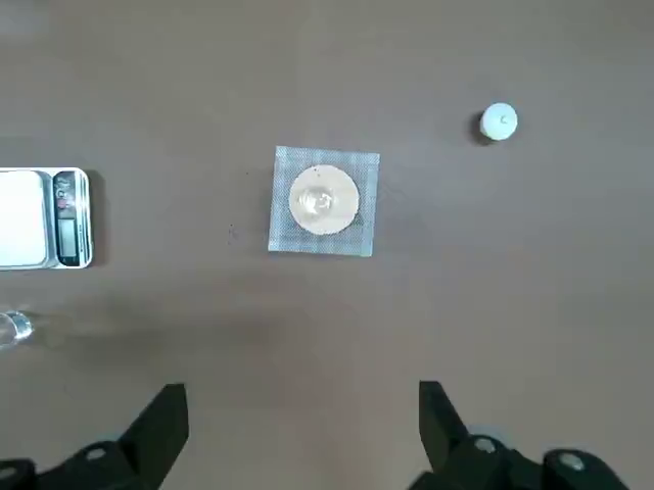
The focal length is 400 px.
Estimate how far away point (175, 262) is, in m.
0.605
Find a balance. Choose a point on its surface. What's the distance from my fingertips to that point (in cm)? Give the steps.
Where the fingertips would meet: at (306, 385), depth ≈ 15.6 cm
Balance: at (44, 201), depth ≈ 56.6 cm
Forward = object depth - fingertip depth = 56.6 - 15.6 = 41.0 cm
Right of the fingertips ≈ -40.1 cm
Down from the fingertips ≈ -12.0 cm
Distance = √(forward² + right² + down²) = √(41.0² + (-40.1)² + (-12.0)²) = 58.6 cm
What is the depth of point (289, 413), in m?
0.626
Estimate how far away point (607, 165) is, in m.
0.601
